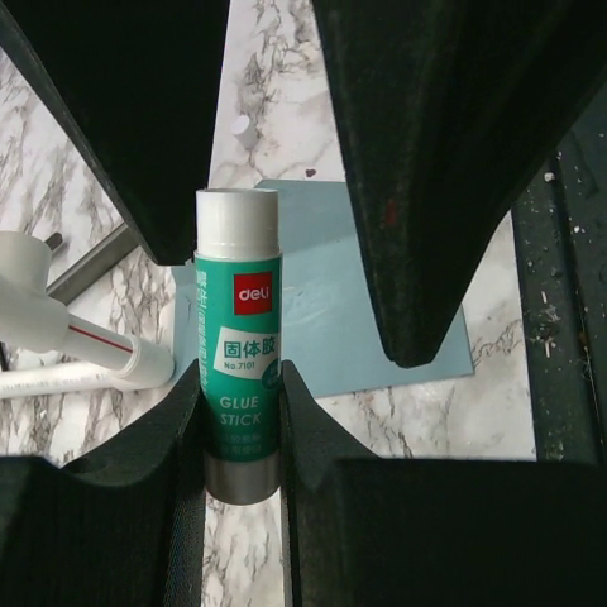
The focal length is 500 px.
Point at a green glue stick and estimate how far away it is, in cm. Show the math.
Location: (237, 258)
Edge pixels: (197, 347), (280, 347)
Size in the image = 280 - 197 = 83 px
Physical size ≈ 1.8 cm
Distance from the camera = focal length * physical size / size in the image = 500 * 1.8 / 83 = 10.8 cm
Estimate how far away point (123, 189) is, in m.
0.117
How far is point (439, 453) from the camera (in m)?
0.280
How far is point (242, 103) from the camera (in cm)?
46.2
